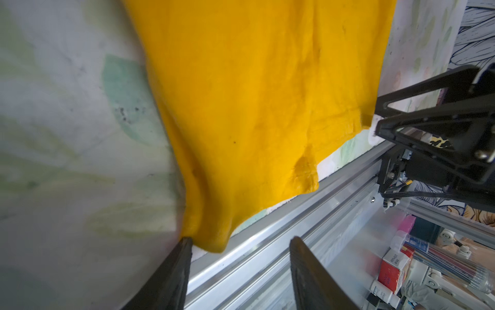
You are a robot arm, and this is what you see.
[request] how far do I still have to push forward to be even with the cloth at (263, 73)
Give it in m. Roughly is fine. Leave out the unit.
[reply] 0.04
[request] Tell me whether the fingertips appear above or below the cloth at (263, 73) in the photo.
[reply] below
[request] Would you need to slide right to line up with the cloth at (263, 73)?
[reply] yep
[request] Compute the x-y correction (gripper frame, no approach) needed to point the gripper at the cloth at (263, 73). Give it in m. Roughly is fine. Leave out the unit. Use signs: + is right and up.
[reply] 0.01, 0.08
